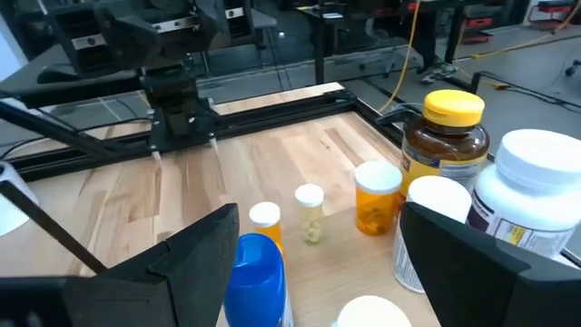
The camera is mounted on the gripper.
Would the white bottle seen at (525, 212) have to shift to the right or to the left to be centred horizontally in the shot?
left
would sliding the gripper to the right take it further from the white cap seen at (537, 162)? Reply YES or NO.
NO
Which way, up or down in the image, would the blue-capped bottle seen at (257, 303) have to slide to end up at the white cap seen at (537, 162)?
up
